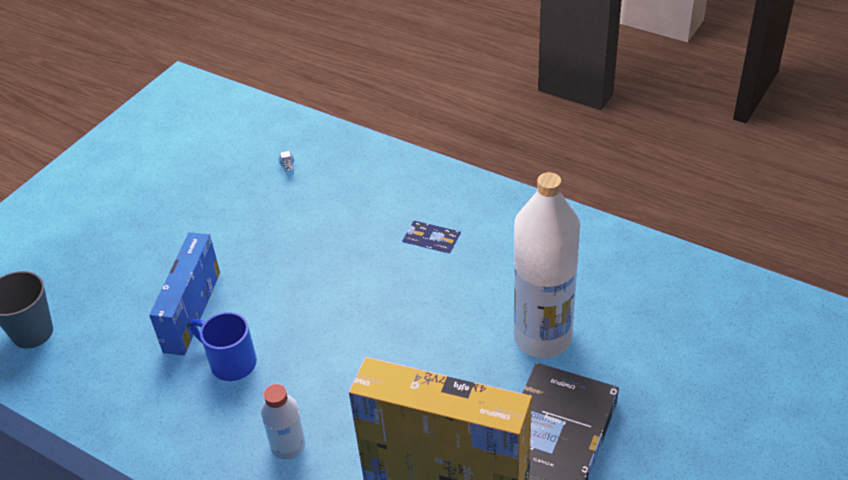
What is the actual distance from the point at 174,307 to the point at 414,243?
1.341 feet

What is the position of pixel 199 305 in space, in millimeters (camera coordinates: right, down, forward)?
(-347, 101, 1642)

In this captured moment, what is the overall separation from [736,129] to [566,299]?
5.210 feet

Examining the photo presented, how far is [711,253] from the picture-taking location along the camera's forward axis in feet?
5.558

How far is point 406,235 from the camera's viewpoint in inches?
69.22

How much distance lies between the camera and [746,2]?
331.3 centimetres

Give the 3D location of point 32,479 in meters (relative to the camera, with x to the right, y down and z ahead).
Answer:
(-0.349, 0.213, 0.947)

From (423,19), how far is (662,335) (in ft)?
6.496

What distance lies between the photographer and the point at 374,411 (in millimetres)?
1194

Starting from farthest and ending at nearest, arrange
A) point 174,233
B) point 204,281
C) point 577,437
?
point 174,233
point 204,281
point 577,437

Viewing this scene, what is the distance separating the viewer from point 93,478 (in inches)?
33.88

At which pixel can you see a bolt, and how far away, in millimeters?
[287, 162], 1877 millimeters

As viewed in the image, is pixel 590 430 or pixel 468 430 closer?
pixel 468 430

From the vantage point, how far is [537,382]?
1.488 metres

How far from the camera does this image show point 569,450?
1407 mm

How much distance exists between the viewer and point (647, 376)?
1.529 metres

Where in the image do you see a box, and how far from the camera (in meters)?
(185, 293), 1.581 meters

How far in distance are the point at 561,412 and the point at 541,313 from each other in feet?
0.462

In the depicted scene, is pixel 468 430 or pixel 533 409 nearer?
pixel 468 430
